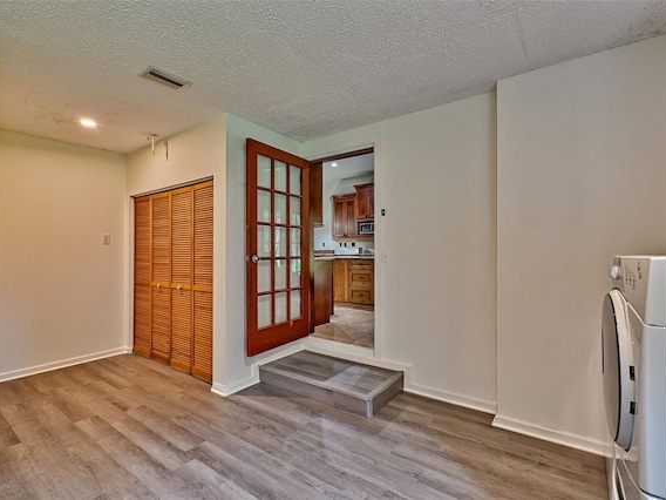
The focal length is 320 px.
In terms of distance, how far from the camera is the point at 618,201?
5.93ft

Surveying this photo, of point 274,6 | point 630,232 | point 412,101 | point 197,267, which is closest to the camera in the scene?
point 274,6

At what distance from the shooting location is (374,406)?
7.59 ft

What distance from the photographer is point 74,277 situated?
341cm

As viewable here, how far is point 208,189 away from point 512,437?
2987mm

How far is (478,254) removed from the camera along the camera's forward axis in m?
2.37

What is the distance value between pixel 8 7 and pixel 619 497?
3.23 m

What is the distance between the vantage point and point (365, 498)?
152cm

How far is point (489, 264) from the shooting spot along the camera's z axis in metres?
2.32

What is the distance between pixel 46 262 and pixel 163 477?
2.73 meters

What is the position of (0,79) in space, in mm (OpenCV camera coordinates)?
(-2166, -1112, 2103)

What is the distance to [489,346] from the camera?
2.32 metres

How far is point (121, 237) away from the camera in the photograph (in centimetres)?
378

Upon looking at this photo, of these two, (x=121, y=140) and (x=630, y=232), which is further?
(x=121, y=140)

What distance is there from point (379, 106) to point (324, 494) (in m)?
2.56

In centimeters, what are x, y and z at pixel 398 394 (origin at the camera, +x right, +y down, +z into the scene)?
(53, 117, 260)

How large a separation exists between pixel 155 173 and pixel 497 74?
3230 mm

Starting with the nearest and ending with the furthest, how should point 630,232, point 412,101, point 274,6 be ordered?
point 274,6
point 630,232
point 412,101

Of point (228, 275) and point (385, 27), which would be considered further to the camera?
point (228, 275)

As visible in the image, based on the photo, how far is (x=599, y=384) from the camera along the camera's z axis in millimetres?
1857

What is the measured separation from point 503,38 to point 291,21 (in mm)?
1135

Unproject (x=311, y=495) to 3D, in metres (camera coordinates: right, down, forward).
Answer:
(-0.10, 1.17, 1.54)
